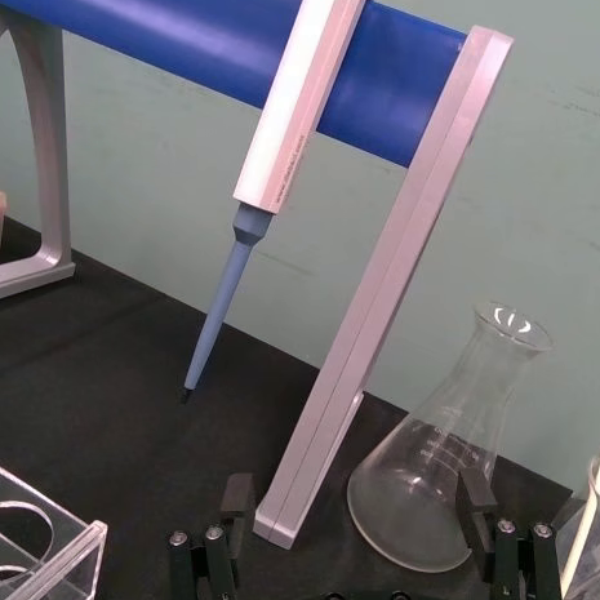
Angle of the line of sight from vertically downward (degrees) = 65
